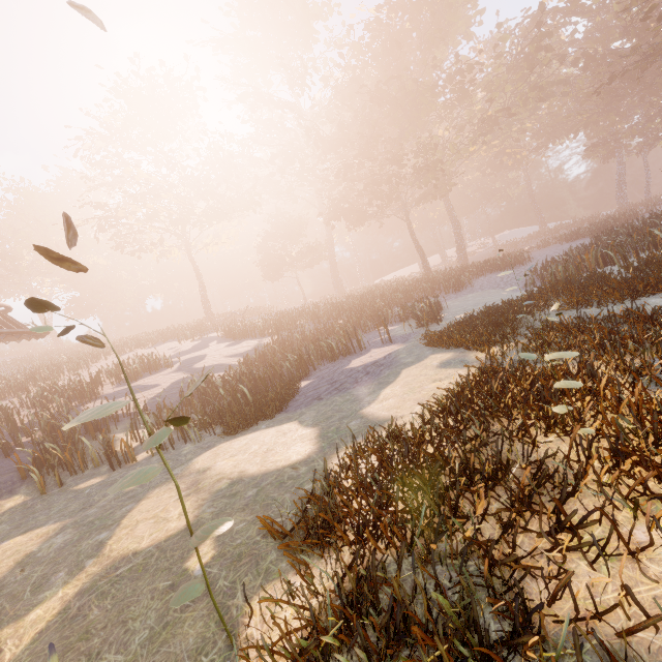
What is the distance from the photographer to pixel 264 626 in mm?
2961

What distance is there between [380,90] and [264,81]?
63.9 feet

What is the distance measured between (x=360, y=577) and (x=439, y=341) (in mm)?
8468

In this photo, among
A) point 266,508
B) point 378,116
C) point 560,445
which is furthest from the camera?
point 378,116

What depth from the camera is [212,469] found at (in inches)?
285

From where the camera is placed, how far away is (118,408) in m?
2.54

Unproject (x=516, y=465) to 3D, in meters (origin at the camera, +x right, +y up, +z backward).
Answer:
(2.07, -1.50, -3.69)

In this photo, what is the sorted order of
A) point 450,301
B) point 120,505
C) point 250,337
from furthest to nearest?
point 250,337 > point 450,301 > point 120,505

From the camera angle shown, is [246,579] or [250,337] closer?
[246,579]

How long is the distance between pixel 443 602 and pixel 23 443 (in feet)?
55.6

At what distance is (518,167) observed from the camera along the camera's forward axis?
55281 mm

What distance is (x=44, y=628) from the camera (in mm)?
4000

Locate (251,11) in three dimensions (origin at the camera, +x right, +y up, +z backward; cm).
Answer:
(-908, 3660, -3797)

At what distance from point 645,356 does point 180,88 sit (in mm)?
43082

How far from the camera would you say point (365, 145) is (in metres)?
32.8

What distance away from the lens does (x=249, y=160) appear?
3800 cm

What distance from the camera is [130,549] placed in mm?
5098

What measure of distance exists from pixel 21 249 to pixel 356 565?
7328 cm

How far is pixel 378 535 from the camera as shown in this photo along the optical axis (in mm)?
3385

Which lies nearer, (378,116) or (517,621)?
(517,621)

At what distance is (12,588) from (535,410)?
27.7 ft

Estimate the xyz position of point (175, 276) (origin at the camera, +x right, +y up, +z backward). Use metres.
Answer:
(-34.86, 12.16, -74.12)

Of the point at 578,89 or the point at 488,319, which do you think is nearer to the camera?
the point at 488,319
